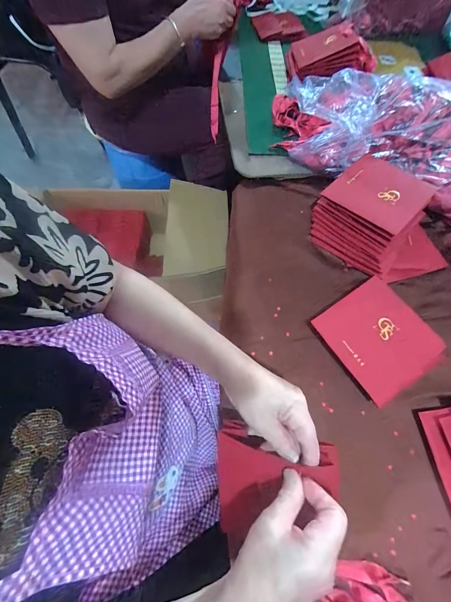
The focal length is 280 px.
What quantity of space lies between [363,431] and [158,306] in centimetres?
32.9

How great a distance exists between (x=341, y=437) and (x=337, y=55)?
30.31 inches

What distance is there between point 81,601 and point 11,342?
332 millimetres

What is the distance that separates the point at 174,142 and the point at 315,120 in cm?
44.3

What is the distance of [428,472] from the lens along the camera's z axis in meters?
0.372

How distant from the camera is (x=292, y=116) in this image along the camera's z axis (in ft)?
1.884

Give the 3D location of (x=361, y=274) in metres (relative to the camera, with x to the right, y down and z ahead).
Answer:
(0.235, -0.049, 0.459)

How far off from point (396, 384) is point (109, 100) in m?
0.885

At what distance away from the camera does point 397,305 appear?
0.419 m

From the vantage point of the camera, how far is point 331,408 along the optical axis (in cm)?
40.1

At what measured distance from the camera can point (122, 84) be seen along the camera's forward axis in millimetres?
625

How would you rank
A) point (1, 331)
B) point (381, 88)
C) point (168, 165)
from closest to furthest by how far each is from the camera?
point (1, 331) → point (381, 88) → point (168, 165)

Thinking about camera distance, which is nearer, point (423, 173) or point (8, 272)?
point (8, 272)

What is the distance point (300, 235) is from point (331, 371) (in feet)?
0.793

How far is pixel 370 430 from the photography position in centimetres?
39.1

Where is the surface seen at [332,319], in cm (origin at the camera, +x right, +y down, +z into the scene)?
(16.0, 2.4, 40.1)

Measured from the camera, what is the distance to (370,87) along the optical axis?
0.500 m

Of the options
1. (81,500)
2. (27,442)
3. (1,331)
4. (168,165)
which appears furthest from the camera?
(168,165)

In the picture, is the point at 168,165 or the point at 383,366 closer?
the point at 383,366

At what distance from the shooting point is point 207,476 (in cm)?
44.9

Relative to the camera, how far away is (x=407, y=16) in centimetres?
69.0

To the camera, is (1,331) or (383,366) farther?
(383,366)

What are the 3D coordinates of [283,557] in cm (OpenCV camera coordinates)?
(4.9, 20.7, 24.3)
